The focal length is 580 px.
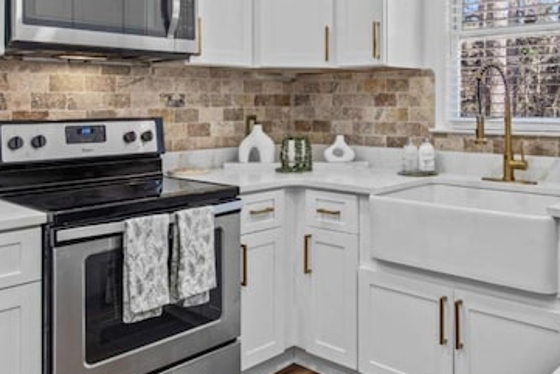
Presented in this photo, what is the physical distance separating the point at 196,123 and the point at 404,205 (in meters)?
1.30

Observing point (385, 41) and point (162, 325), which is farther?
point (385, 41)

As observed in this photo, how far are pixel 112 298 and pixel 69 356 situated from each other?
214mm

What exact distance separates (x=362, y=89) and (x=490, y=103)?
0.78 m

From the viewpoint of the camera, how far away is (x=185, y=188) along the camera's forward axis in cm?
241

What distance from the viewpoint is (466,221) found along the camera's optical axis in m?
2.15

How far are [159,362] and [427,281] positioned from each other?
41.7 inches

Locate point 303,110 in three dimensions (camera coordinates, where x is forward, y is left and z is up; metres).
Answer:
(3.59, -0.15, 0.47)

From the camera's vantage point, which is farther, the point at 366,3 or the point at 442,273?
the point at 366,3

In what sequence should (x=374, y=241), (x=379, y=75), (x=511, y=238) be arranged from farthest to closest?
(x=379, y=75)
(x=374, y=241)
(x=511, y=238)

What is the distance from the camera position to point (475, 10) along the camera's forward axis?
9.20ft

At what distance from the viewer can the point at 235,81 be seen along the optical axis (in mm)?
3314

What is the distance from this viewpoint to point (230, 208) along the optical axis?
242 cm

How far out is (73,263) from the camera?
1.99 meters

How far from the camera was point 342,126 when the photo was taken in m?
3.38

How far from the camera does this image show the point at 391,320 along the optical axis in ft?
8.07

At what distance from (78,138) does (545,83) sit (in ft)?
6.93

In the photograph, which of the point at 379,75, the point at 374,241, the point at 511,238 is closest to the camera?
the point at 511,238

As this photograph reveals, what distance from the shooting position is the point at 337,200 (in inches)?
103

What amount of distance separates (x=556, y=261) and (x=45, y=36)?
77.4 inches

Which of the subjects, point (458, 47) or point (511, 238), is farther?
point (458, 47)

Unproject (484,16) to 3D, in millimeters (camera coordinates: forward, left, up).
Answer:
(2773, -1021, 849)

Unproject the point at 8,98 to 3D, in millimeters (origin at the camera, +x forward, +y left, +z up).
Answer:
(2452, 1096, 365)
